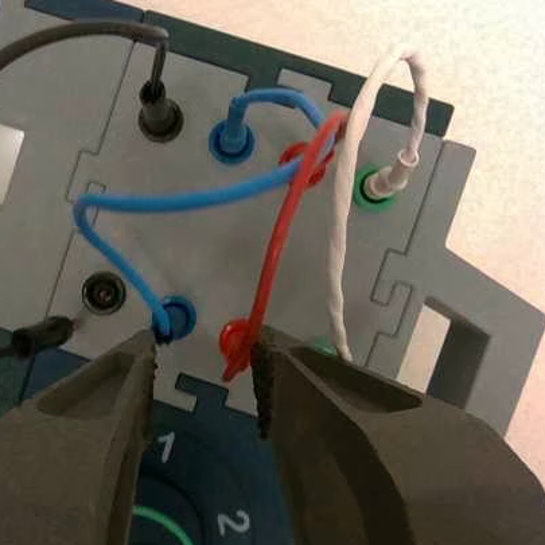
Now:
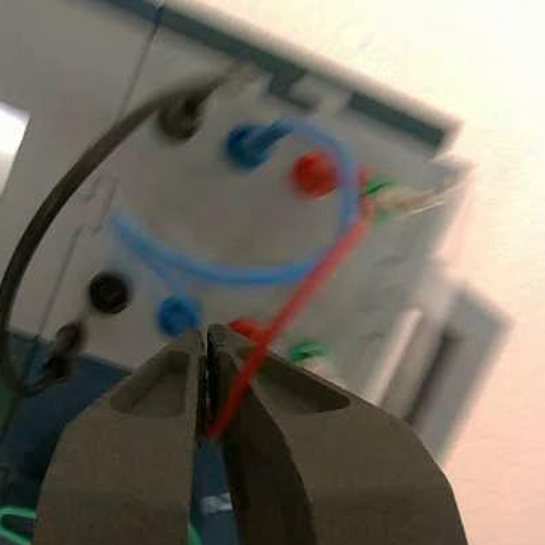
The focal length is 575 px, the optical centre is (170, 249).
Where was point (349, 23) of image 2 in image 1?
out of view
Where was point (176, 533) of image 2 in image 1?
on the gripper
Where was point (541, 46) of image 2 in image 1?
out of view
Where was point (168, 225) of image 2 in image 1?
[408, 283]
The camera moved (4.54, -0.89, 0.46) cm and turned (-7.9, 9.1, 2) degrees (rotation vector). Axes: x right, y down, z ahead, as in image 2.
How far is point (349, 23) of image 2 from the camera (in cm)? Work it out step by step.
Match in image 1: out of view, so can't triangulate
Depth by eye ≈ 26.3 cm
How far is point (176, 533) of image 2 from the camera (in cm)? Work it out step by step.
Match in image 1: it moves with the camera, so can't triangulate
Depth by eye ≈ 6.2 cm
